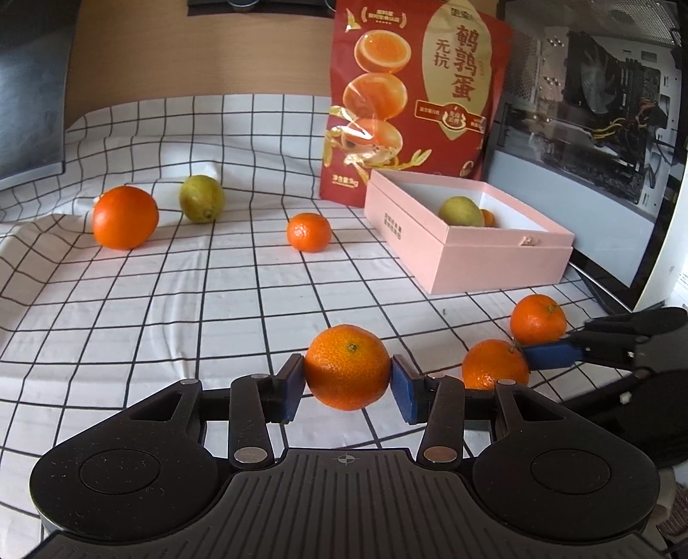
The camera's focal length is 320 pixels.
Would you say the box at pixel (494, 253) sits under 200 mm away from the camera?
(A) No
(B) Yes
(A) No
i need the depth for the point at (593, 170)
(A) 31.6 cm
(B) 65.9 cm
(A) 31.6 cm
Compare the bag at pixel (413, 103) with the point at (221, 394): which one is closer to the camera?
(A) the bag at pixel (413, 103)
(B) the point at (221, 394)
(B) the point at (221, 394)
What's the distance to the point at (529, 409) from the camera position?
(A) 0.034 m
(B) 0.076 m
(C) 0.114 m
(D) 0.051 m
(B) 0.076 m
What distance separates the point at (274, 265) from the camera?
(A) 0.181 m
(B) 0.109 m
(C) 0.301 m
(C) 0.301 m
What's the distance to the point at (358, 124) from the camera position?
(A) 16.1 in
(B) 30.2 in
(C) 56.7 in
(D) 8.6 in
(A) 16.1 in
